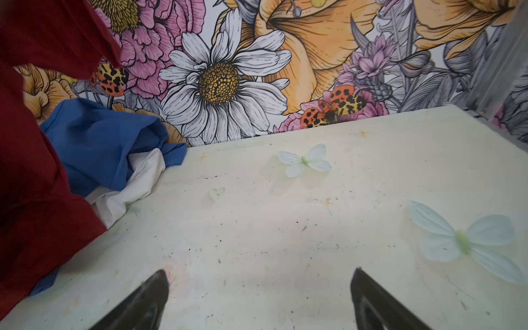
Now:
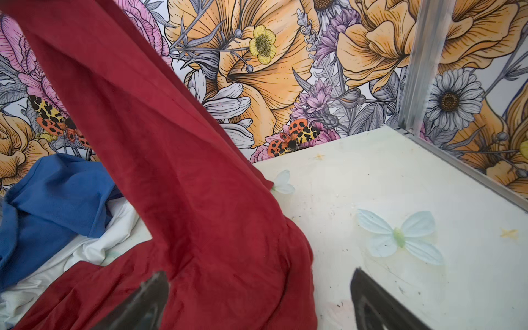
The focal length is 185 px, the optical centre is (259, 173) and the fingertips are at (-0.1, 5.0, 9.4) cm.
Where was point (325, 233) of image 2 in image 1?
[367, 222]
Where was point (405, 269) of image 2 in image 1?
[470, 281]
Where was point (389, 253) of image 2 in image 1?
[449, 259]
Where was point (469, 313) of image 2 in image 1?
out of view
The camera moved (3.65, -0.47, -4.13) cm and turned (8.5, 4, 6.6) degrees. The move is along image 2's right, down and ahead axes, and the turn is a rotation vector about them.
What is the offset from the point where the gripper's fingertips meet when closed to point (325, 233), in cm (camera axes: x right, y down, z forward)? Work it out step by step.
Same point in image 1: (367, 222)
Lens distortion: small
Without the rotation = (367, 222) rotated by (-8.5, -4, -6.6) degrees = (361, 238)
Shift in x = 361 − 325 = 36 px
Pixels from centre = 361 − 259 = 102 px
Depth = (focal length × move right − pixels from centre × move ahead) ÷ shift = (185 × 3.65 − 102 × (-4.13)) ÷ 36 = (675.25 − (-421.26)) ÷ 36 = 1096.51 ÷ 36 = 30.5 cm
Right of the camera ≈ 10.9 cm
Down from the camera ≈ 9.1 cm
Offset = (right, down, depth) − fingertips = (10.9, 9.1, 30.5) − (-0.1, 5.0, 9.4) = (11.0, 4.1, 21.1) cm
Is that point where the fingertips would close? no
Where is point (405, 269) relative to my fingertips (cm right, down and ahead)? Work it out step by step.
Same point in image 1: (470, 281)
Lens distortion: small
Without the rotation = (470, 281) rotated by (-8.5, -4, -6.6) degrees = (472, 285)
Shift in x = 472 − 405 = 67 px
Pixels from centre = 472 − 259 = 213 px
Depth = (focal length × move right − pixels from centre × move ahead) ÷ shift = (185 × 3.65 − 213 × (-4.13)) ÷ 67 = (675.25 − (-879.69)) ÷ 67 = 1554.94 ÷ 67 = 23.2 cm
Right of the camera ≈ 18.4 cm
Down from the camera ≈ 11.2 cm
Offset = (right, down, depth) − fingertips = (18.4, 11.2, 23.2) − (-0.1, 5.0, 9.4) = (18.5, 6.2, 13.8) cm
Is that point where the fingertips would close? no
